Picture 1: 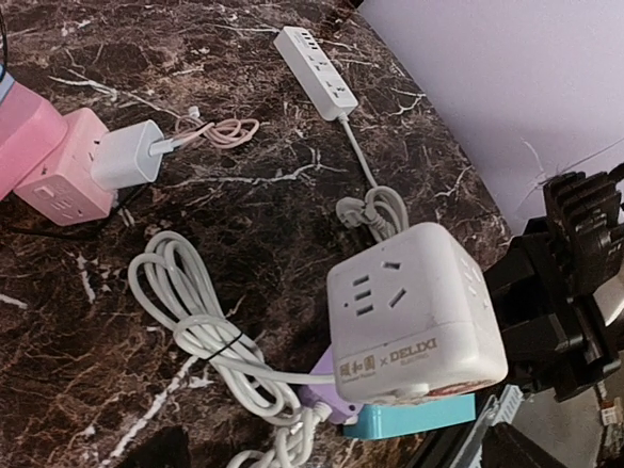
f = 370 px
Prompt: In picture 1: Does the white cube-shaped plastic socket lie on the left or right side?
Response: Left.

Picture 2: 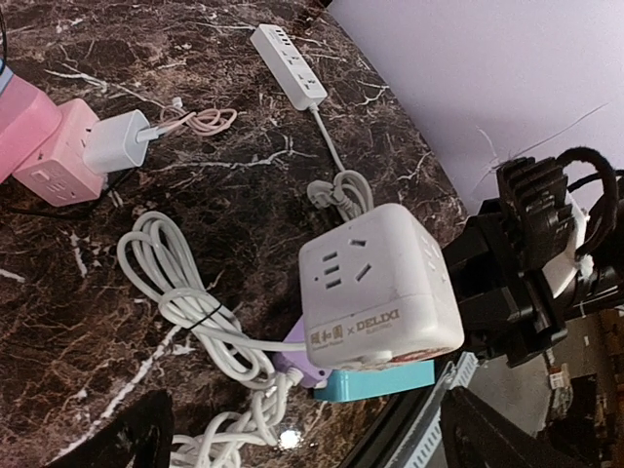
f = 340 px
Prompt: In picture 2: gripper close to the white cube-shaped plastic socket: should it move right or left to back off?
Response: Right.

